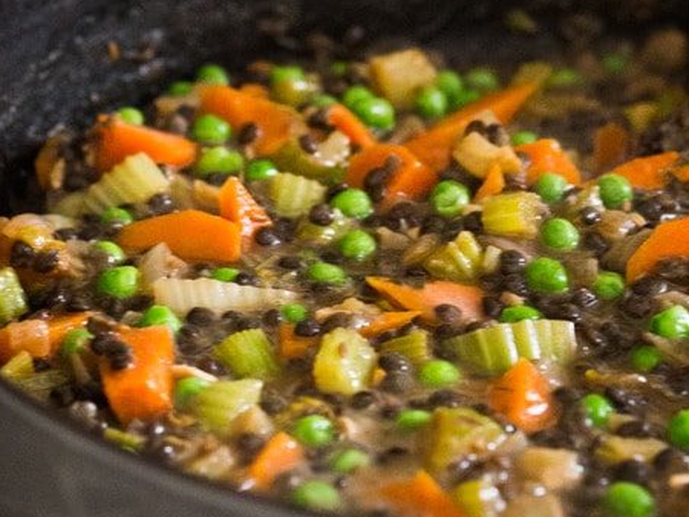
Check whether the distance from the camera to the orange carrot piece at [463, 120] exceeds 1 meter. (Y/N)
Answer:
N
